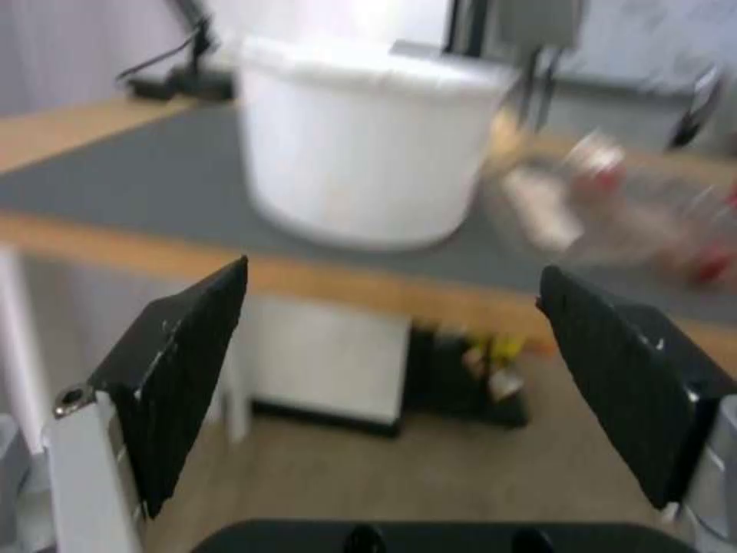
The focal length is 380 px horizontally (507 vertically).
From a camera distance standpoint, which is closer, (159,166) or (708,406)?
(708,406)

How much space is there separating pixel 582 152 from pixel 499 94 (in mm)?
328

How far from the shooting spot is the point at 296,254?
0.255 meters

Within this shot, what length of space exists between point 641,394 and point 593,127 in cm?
342.7

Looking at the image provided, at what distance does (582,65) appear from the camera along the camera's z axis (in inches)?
104.42

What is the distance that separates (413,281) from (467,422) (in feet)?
3.738

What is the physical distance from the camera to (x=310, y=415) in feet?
3.892

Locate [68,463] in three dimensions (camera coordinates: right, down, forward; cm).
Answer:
(-5.0, 2.3, 6.1)

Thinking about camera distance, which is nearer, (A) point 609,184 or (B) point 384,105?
(B) point 384,105

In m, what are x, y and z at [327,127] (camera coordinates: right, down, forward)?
(-0.025, -0.069, 0.229)

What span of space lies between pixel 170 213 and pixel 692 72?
3562mm

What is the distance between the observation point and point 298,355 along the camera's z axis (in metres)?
1.120

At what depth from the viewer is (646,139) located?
9.545 ft

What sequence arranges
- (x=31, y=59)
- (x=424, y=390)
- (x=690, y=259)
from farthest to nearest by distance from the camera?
1. (x=424, y=390)
2. (x=31, y=59)
3. (x=690, y=259)

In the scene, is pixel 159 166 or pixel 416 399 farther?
pixel 416 399

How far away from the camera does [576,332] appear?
0.107 metres

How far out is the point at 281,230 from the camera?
27.7cm

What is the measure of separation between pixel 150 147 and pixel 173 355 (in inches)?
14.35

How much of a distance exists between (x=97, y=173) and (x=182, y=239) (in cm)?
12.9

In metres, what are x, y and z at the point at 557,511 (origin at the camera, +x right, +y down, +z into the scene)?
(0.554, 0.516, 1.077)

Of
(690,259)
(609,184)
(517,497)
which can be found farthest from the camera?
(517,497)

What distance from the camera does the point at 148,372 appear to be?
74 mm

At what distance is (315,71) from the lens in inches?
8.38
